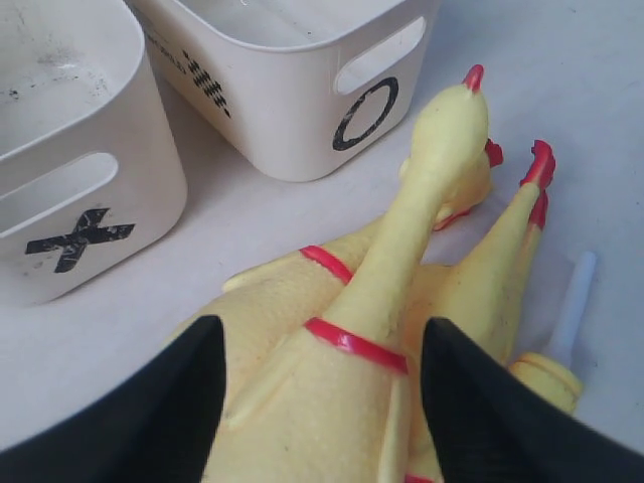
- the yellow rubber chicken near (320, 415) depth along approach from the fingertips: 0.058 metres
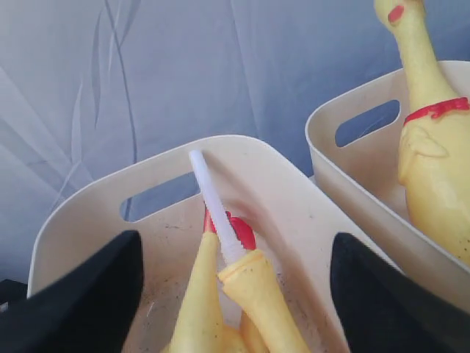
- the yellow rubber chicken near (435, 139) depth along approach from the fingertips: 0.171 metres
